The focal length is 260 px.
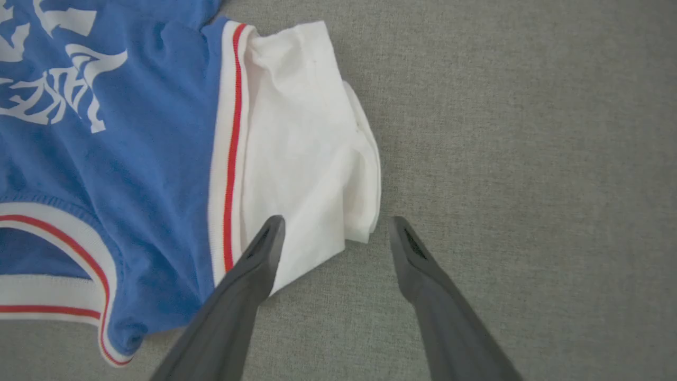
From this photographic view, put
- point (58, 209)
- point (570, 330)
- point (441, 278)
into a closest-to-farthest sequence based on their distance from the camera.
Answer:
1. point (441, 278)
2. point (570, 330)
3. point (58, 209)

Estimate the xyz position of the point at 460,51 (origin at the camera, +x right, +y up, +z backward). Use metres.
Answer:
(0.081, 0.091, -0.169)

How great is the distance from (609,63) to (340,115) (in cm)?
18.8

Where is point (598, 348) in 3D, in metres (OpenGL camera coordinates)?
(0.145, -0.088, -0.136)

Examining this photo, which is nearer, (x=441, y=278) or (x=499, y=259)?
(x=441, y=278)

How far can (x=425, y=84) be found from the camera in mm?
165

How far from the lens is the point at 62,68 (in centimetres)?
17.0

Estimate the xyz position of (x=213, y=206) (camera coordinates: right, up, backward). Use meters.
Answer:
(-0.071, -0.010, -0.150)

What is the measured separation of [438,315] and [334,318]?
9.3 cm

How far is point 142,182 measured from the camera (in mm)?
158

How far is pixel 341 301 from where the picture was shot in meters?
0.148

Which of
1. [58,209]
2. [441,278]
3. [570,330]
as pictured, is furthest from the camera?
[58,209]

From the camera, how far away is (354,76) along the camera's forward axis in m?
0.168

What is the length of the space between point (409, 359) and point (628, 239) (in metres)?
0.145

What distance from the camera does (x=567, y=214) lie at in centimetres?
14.8

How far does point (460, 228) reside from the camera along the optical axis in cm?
14.9

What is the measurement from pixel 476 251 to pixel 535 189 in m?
0.051

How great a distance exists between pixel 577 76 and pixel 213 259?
25.2 cm

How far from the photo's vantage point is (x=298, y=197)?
150 millimetres

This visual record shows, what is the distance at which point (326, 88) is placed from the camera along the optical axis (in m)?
0.147

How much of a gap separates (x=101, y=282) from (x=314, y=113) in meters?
0.165

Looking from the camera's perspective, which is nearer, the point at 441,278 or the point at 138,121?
the point at 441,278

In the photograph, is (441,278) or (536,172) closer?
(441,278)
